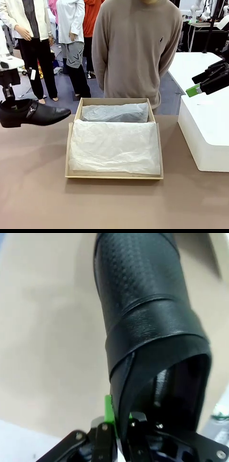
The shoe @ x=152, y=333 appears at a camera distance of 87 mm.
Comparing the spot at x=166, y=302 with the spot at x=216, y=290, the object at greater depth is the spot at x=216, y=290.
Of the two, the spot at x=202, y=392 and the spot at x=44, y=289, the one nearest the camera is the spot at x=202, y=392.
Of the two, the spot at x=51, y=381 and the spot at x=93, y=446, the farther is the spot at x=51, y=381.
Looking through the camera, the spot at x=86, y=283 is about 252 mm away.
